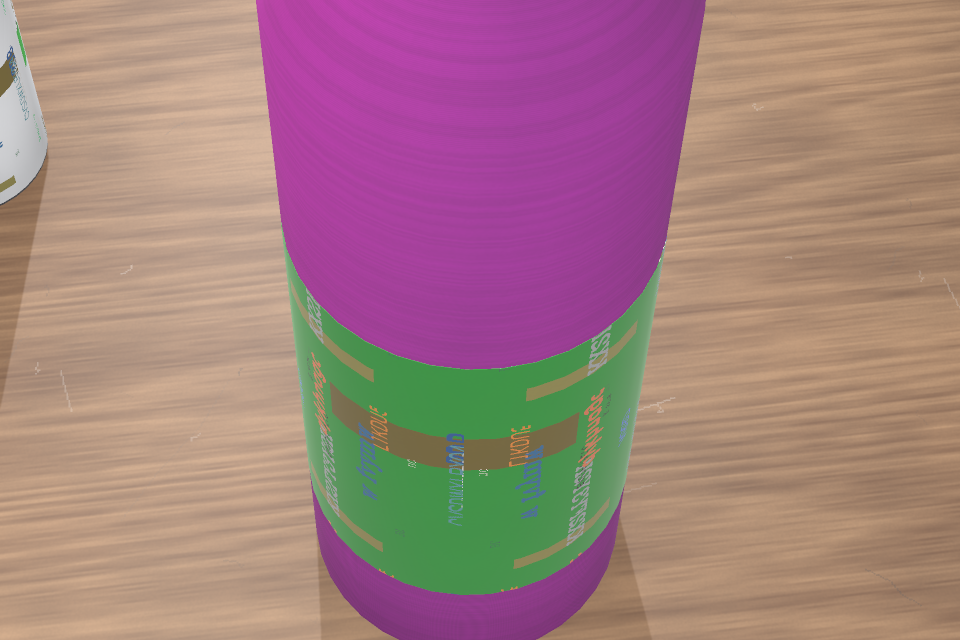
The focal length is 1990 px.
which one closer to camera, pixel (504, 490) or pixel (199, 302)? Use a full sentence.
Comparing pixel (504, 490) with pixel (199, 302), the nearer to the camera is pixel (504, 490).

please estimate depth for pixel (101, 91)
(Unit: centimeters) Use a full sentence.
The z-distance from the camera to pixel (101, 91) is 66.5 centimeters.

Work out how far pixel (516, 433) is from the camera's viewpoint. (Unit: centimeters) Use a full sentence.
The camera sees pixel (516, 433) at a depth of 45.5 centimeters.

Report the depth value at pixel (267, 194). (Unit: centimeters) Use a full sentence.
From the viewpoint of this photo, pixel (267, 194) is 64.4 centimeters away.

